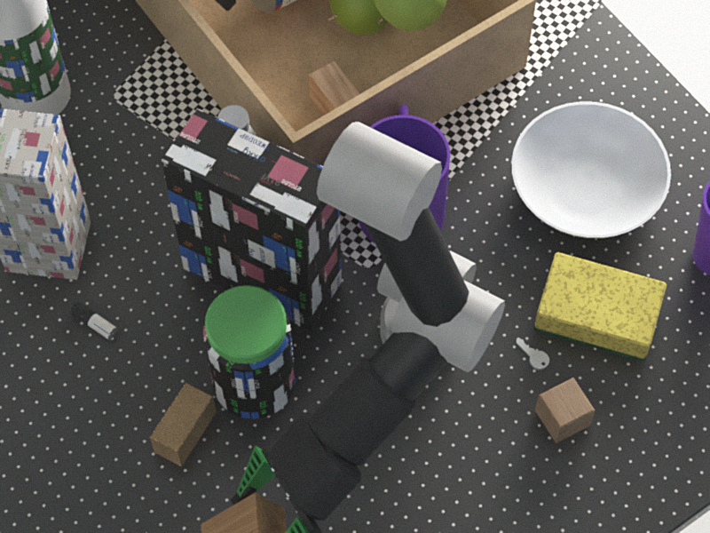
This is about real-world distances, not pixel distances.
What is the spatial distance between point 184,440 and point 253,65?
454 mm

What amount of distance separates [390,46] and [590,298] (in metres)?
0.380

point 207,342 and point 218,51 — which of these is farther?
point 218,51

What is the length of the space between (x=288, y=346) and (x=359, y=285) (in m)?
0.174

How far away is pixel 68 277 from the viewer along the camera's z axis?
165.8 centimetres

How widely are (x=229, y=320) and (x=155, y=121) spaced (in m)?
0.349

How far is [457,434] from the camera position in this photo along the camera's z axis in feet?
5.184

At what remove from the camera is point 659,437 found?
1.578 meters

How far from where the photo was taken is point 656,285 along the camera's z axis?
5.292 ft

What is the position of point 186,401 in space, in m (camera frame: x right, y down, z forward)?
(-0.159, 0.128, 1.554)

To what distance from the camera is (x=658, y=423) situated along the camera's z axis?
1.585m

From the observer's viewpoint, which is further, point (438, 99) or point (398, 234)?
point (438, 99)

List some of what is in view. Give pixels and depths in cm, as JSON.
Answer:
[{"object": "bowl", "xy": [591, 170], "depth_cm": 171.4}]

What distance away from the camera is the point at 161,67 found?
178.2cm

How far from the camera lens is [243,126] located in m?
1.586

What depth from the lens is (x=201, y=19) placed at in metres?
1.663

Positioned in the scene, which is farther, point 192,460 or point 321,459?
point 192,460

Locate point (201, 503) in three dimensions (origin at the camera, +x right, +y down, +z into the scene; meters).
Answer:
(-0.145, 0.223, 1.549)
